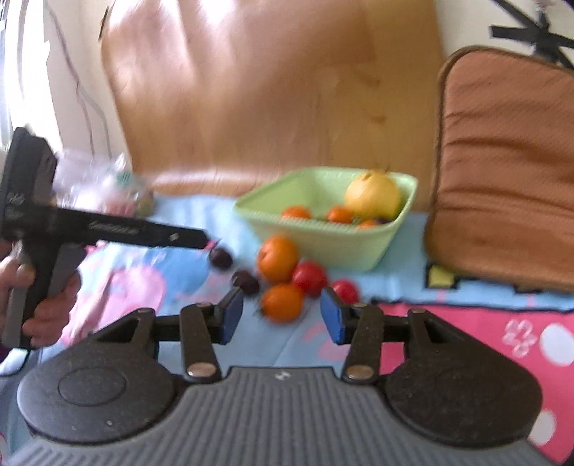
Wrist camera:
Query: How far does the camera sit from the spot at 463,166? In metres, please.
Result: roughly 0.275 m
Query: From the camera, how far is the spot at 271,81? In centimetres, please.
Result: roughly 35.7 cm
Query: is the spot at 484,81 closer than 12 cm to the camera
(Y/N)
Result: N
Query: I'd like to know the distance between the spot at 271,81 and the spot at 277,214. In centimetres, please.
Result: roughly 20.5 cm
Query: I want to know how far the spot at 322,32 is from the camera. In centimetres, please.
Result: roughly 27.5 cm
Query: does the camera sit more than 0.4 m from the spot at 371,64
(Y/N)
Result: N
